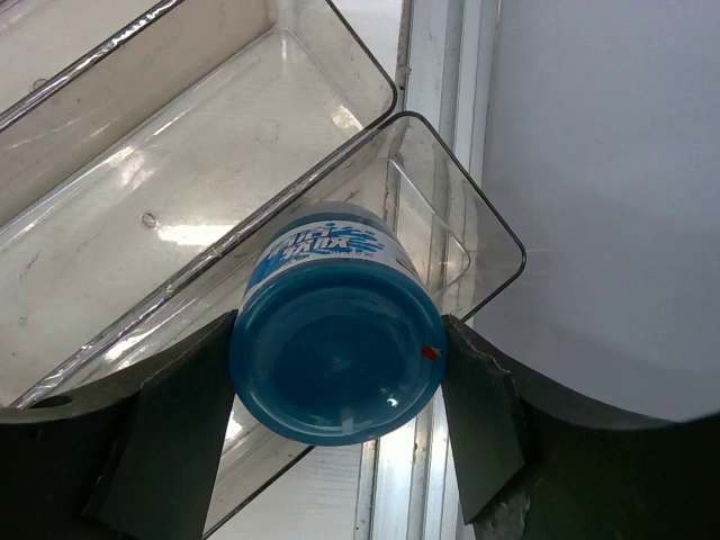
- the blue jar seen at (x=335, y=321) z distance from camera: 12 centimetres
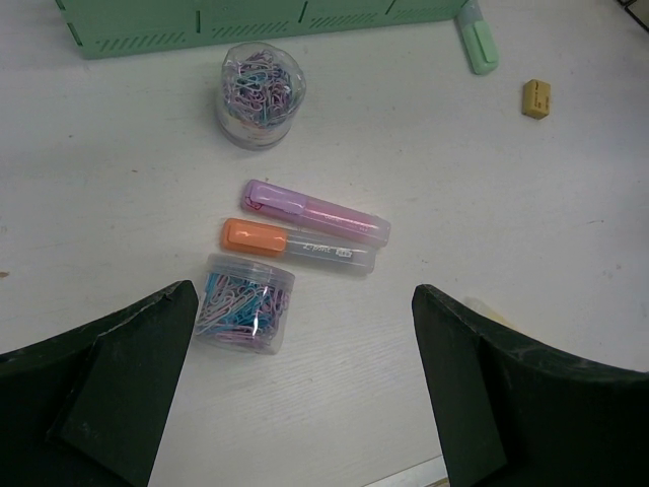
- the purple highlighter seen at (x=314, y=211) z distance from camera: 30 centimetres
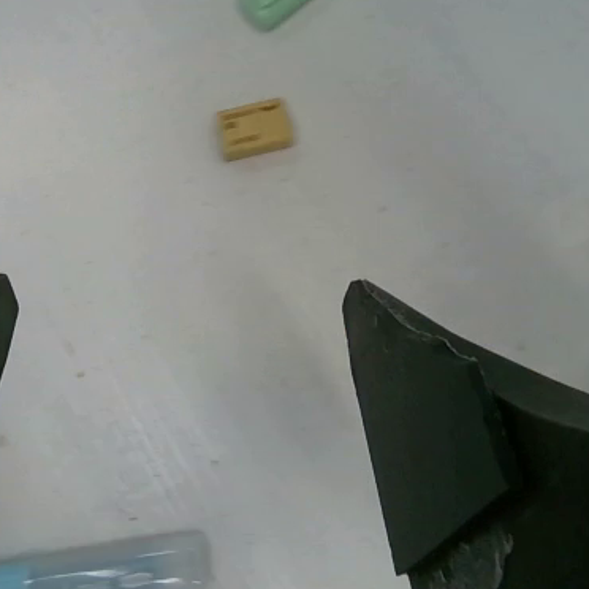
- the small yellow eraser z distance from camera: 29 centimetres
